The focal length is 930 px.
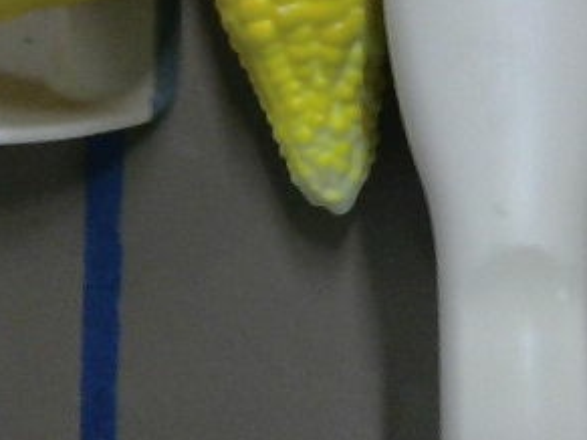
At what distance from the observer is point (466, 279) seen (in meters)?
0.14

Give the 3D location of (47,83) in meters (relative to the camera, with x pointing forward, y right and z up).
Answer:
(0.223, -0.056, 0.032)

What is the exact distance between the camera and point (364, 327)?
21.6 cm

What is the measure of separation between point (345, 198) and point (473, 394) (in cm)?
5.9

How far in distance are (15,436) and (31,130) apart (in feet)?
0.28

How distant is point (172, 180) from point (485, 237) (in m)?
0.11

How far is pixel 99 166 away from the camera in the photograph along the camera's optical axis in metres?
0.23

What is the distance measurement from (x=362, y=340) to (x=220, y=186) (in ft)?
0.16

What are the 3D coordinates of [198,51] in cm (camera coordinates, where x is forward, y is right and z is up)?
(21.6, -2.2, 3.9)

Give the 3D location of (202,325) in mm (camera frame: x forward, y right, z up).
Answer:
(229, -21, -24)

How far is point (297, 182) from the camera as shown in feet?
0.61

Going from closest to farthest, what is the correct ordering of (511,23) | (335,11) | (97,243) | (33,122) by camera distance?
(511,23)
(335,11)
(33,122)
(97,243)

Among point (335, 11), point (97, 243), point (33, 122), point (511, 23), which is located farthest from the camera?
point (97, 243)

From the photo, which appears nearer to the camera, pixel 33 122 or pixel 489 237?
pixel 489 237

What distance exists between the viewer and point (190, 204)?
22.4 centimetres

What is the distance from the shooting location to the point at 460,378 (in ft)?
0.44

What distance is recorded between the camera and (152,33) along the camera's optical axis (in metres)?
0.22

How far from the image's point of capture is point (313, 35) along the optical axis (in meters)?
0.17

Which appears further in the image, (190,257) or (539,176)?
(190,257)

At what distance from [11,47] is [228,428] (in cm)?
10.2

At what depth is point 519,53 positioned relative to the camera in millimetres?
131

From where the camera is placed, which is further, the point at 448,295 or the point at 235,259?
the point at 235,259

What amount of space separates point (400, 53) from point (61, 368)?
0.451 feet
